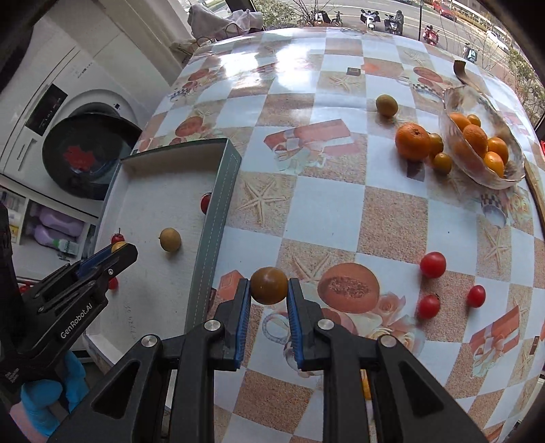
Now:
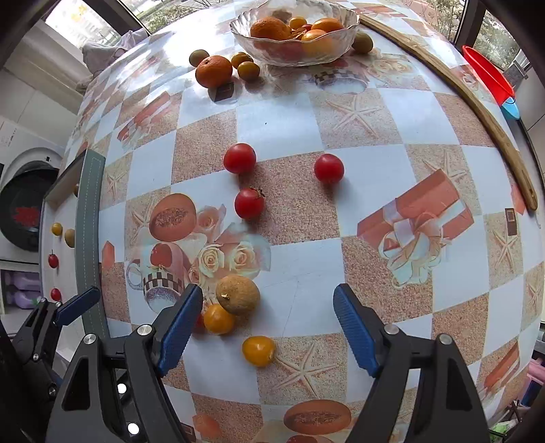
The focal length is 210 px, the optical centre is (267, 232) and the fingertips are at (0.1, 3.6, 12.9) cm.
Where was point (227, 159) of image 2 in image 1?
[426, 261]
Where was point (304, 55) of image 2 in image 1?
[482, 175]
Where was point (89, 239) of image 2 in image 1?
[210, 257]
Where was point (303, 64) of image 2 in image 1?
[480, 182]
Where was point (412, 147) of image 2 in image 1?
[512, 286]
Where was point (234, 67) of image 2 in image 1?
[430, 149]
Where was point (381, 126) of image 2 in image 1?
[505, 265]
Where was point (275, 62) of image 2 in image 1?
[461, 165]
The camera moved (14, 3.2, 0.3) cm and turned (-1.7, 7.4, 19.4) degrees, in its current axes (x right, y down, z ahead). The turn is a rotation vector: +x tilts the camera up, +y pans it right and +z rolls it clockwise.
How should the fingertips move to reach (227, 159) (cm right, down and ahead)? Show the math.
Same point in image 1: (426, 261)
Lens distortion: too large to triangulate
Depth by eye ≈ 14.0 cm
Right of the camera ≈ -2.8 cm
Down from the camera ≈ -5.2 cm
Offset = (right, down, depth) - fingertips = (-2.8, -5.2, 14.0) - (0.1, 3.6, 12.9) = (-2.9, -8.8, 1.1) cm
Would the fingertips close on that exact spot? no
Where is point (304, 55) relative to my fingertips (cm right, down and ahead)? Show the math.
Same point in image 1: (482, 175)
Lens distortion: too large to triangulate
Depth by eye ≈ 12.8 cm
Right of the camera ≈ 3.1 cm
Down from the camera ≈ -15.0 cm
Offset = (right, down, depth) - fingertips = (3.1, -15.0, 12.8) - (0.1, 3.6, 12.9) = (3.0, -18.6, -0.1) cm
Would the fingertips close on that exact spot? no
